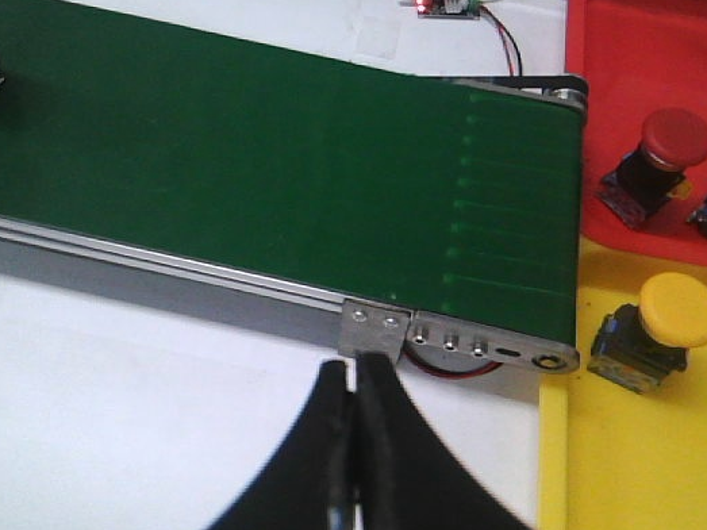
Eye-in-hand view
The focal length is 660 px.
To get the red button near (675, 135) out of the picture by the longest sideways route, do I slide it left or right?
Left.
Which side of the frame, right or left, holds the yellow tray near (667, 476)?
Right.
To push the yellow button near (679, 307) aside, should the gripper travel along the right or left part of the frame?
Right.
